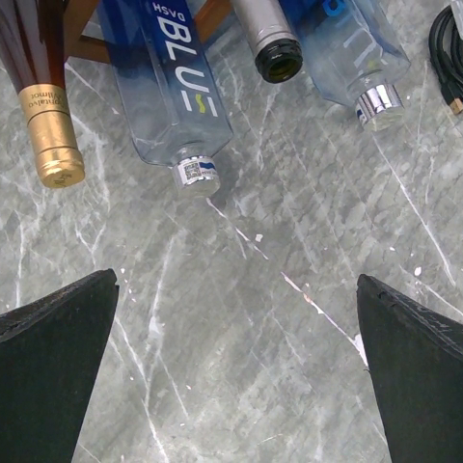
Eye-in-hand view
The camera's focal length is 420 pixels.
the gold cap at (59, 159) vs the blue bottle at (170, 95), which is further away The blue bottle.
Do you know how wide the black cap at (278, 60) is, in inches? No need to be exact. 1 in.
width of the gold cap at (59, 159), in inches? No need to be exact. 1 in.
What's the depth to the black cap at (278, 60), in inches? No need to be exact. 10 in.
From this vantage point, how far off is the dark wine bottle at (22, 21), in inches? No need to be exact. 11 in.
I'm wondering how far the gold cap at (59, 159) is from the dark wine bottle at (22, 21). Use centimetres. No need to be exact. 10 cm.
